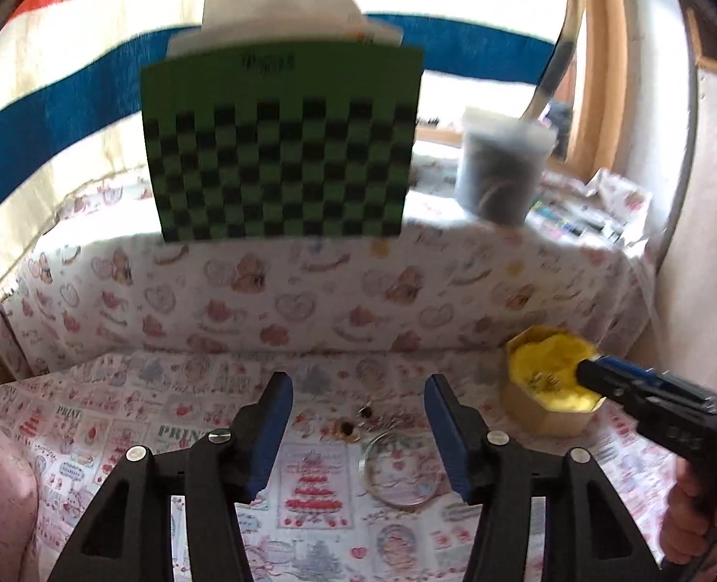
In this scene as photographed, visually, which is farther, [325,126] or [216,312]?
[216,312]

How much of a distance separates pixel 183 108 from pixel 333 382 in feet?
0.815

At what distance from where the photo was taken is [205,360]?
269mm

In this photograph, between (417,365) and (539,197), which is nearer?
(417,365)

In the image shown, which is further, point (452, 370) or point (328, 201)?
point (452, 370)

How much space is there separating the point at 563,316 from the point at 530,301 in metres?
0.067

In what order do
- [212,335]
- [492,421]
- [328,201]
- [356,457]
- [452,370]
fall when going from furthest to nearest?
[452,370]
[212,335]
[492,421]
[356,457]
[328,201]

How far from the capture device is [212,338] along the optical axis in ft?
0.871

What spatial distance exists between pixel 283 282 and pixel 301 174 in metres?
0.099

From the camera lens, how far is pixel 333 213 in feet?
0.615

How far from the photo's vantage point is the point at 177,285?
0.227 metres

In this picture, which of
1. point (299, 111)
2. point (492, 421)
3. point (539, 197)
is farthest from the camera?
point (539, 197)

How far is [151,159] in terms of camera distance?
0.469 feet

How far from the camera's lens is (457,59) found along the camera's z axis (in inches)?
7.69

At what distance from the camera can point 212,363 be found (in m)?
0.266

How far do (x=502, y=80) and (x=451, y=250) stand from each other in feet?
0.569

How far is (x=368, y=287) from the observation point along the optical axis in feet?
0.825

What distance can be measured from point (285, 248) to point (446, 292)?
5.77 inches

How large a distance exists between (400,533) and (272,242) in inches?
9.18

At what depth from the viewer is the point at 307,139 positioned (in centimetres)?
15.5

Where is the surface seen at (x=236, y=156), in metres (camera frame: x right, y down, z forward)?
(-0.072, -0.081, 0.154)

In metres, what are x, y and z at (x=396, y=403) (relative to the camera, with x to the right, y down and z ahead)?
(0.034, 0.100, 0.251)

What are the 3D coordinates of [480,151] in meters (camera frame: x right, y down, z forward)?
(0.105, -0.121, 0.221)
